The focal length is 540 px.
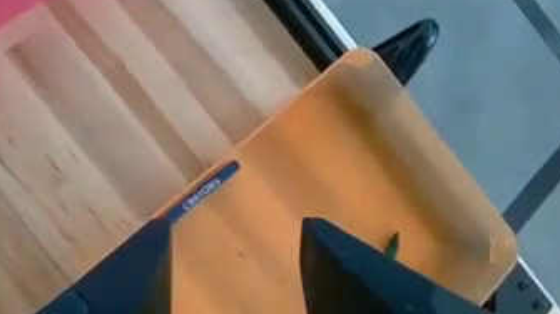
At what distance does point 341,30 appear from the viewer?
452 millimetres

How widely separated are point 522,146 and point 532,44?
0.34 metres

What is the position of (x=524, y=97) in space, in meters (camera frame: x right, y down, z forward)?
(0.726, -0.182, 1.784)

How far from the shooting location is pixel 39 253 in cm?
32.6

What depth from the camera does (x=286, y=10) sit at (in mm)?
425

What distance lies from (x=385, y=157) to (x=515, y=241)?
10.8cm

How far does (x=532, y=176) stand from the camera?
174.4 cm

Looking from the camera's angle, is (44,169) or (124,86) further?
(124,86)

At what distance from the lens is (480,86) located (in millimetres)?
1715

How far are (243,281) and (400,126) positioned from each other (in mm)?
160

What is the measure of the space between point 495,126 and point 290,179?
4.738 feet

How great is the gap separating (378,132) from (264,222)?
11.4cm

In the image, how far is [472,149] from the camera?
166.1 centimetres

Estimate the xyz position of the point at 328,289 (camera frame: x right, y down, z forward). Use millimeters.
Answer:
(7, 22, 93)

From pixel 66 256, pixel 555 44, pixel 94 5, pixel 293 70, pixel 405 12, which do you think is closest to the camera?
pixel 66 256

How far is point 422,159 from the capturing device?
1.389 feet

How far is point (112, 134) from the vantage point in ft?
1.18

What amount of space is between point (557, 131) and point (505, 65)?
0.26 meters

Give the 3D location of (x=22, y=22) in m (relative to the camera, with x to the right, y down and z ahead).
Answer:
(-0.174, -0.092, 0.344)

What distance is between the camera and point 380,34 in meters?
1.58

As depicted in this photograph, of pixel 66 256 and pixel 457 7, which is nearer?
pixel 66 256

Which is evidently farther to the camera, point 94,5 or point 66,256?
point 94,5

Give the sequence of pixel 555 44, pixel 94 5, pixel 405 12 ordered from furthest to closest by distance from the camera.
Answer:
1. pixel 555 44
2. pixel 405 12
3. pixel 94 5
